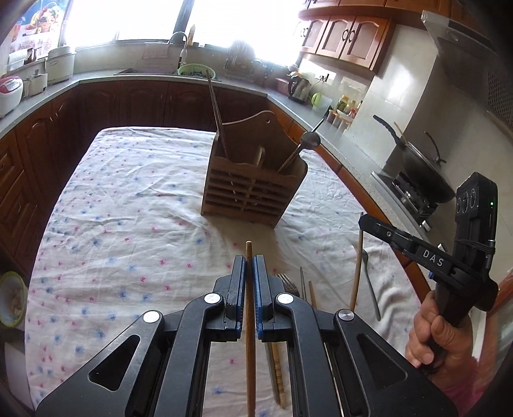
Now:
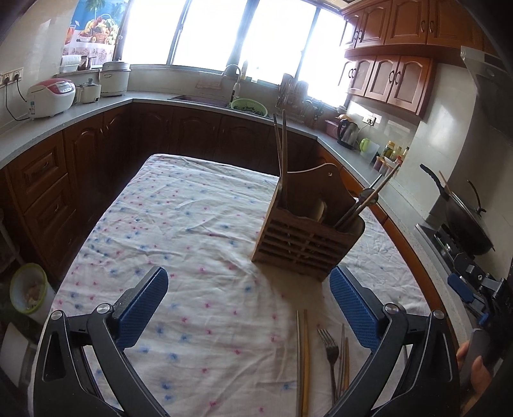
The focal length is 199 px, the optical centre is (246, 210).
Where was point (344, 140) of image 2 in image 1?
[296, 96]
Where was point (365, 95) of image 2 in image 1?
[317, 52]
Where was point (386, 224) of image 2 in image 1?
[340, 173]
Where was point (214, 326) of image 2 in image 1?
[170, 281]
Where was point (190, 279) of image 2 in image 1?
[143, 240]
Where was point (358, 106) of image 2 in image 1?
[311, 63]
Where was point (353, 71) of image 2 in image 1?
[305, 30]
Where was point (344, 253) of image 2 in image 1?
[290, 196]
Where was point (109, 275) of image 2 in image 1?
[71, 251]
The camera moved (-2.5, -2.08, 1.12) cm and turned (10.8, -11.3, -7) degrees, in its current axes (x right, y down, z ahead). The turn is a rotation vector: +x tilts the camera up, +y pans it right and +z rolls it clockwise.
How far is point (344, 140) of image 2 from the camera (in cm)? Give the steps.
Same point in image 1: (296, 96)
Lens distortion: too large to triangulate
Depth ≈ 140.6 cm
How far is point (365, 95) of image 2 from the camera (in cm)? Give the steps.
Same point in image 1: (317, 52)
Lens distortion: too large to triangulate
Depth ≈ 112.8 cm
